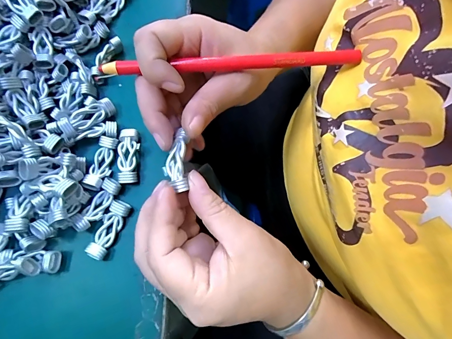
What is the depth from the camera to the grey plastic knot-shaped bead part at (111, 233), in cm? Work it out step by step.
Edge pixels: (124, 202), (93, 258)
True span parallel to the image plane ≈ 4.9 cm
Span in the image = √((124 − 93)² + (258 − 202)²) = 64 px
Focal length ≈ 290 px
Depth = focal length × true span ÷ span in the image = 290 × 4.9 ÷ 64 = 22.2 cm
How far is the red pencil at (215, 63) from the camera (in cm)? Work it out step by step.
Edge pixels: (100, 71), (362, 57)
True span parallel to the image plane ≈ 17.1 cm
Span in the image = √((362 − 100)² + (71 − 57)²) = 262 px
Depth = focal length × true span ÷ span in the image = 290 × 17.1 ÷ 262 = 18.9 cm
